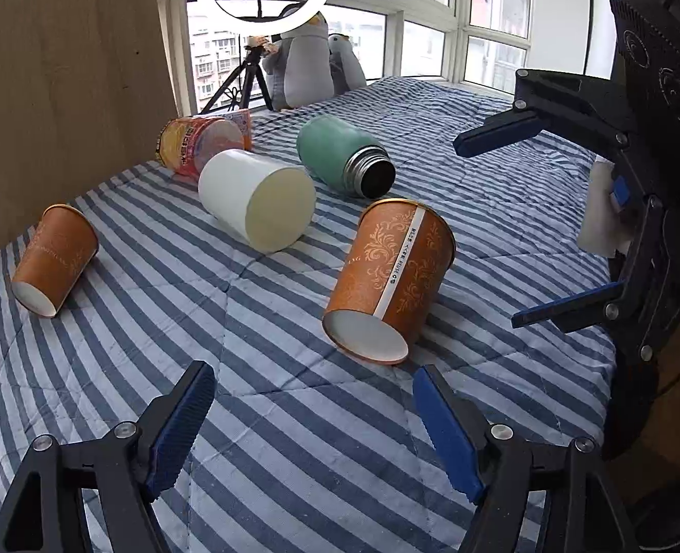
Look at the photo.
Looking at this photo, what's the depth of the large orange patterned paper cup in inches?
=> about 6.3 inches
Of the white cup and the surface at (301, 517), which has the smaller depth?
=> the surface at (301, 517)
Is it the surface at (165, 402) or the smaller orange cup that's farther from the camera?
=> the smaller orange cup
how far away is the surface at (289, 331) from the camera in this shot
Give it in inches.
=> about 7.8 inches
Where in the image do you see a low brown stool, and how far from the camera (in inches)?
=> can't see any low brown stool
How far off is the printed snack cup from whoever took this picture in inches?
=> about 11.8 inches
